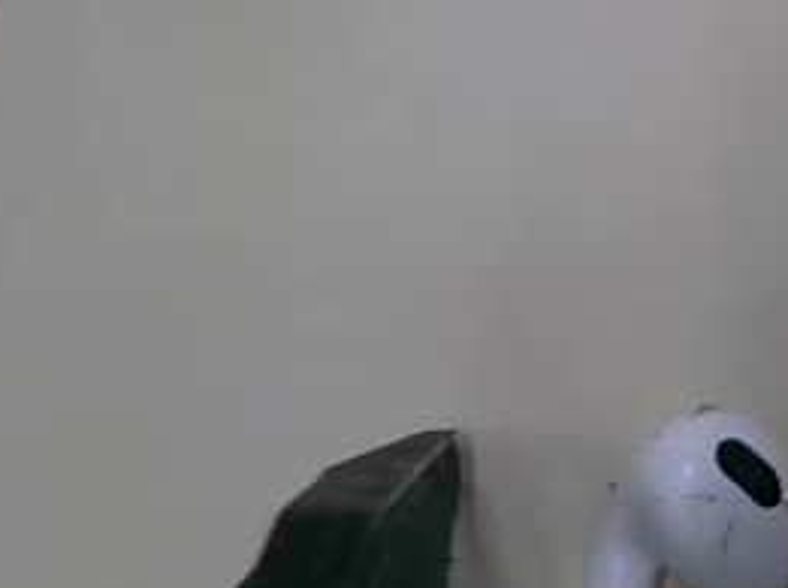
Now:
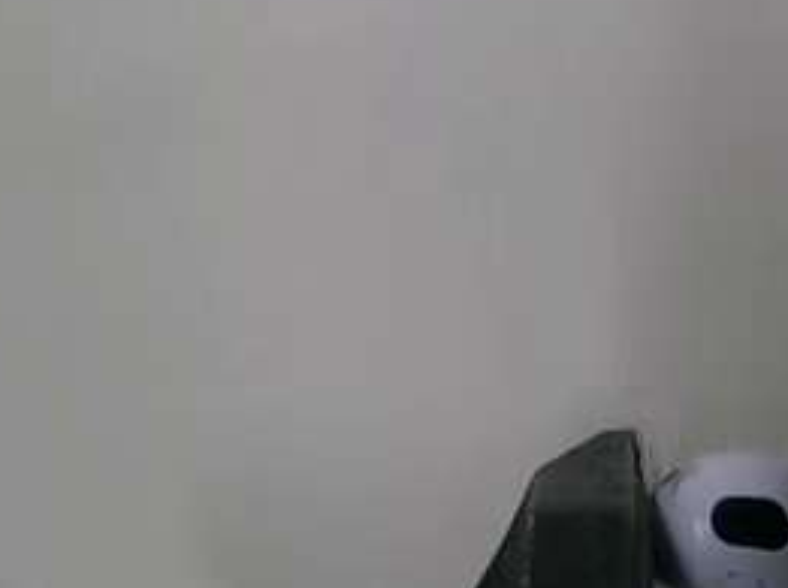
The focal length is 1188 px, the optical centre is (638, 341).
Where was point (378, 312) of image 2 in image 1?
[402, 71]
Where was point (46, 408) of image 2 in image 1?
[52, 90]
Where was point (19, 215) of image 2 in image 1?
out of view
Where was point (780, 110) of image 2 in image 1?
out of view
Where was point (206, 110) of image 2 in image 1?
out of view
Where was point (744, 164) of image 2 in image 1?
out of view
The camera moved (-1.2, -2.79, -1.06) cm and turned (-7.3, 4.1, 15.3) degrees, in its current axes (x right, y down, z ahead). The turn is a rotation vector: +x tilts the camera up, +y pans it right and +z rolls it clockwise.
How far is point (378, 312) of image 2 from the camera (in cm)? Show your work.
In image 1: (402, 71)
Lens distortion: small
Without the rotation = (402, 71) rotated by (7.3, -4.1, -15.3) degrees = (215, -10)
Shift in y = -10 - 312 = -322 px
Pixels from centre = -10 - 341 = -351 px
Depth = (focal length * move down - pixels from centre * move ahead) / shift = (1188 * (-2.79) - (-351) * (-1.06)) / (-322) = (-3314.52 - 372.06) / (-322) = -3686.58 / (-322) = 11.4 cm
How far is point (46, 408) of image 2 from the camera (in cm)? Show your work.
In image 1: (52, 90)
Lens distortion: small
Without the rotation = (52, 90) rotated by (7.3, -4.1, -15.3) degrees = (-146, 104)
Shift in y = 104 - 408 = -304 px
Pixels from centre = 104 - 341 = -237 px
Depth = (focal length * move down - pixels from centre * move ahead) / shift = (1188 * (-2.79) - (-237) * (-1.06)) / (-304) = (-3314.52 - 251.22) / (-304) = -3565.74 / (-304) = 11.7 cm
